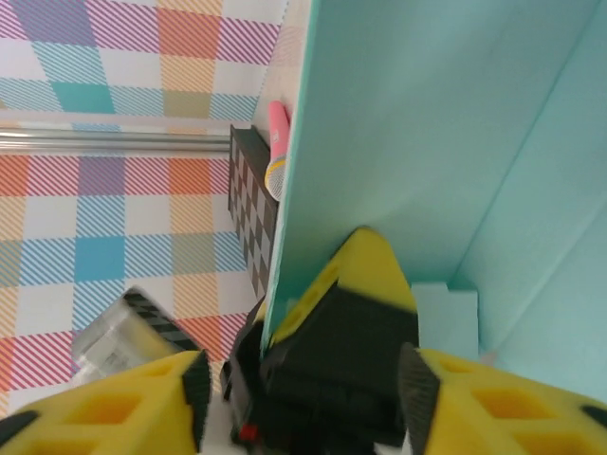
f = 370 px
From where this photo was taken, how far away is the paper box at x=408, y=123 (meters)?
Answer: 0.15 meters
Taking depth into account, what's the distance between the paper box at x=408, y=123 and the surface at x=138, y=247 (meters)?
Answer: 0.70 meters
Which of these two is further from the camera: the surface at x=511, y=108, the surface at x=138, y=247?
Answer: The surface at x=138, y=247
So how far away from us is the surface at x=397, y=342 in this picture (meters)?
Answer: 0.14 meters
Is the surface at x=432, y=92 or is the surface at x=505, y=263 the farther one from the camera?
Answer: The surface at x=505, y=263
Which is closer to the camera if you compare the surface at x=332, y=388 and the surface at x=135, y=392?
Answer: The surface at x=135, y=392
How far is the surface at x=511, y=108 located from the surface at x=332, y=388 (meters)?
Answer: 0.13 meters
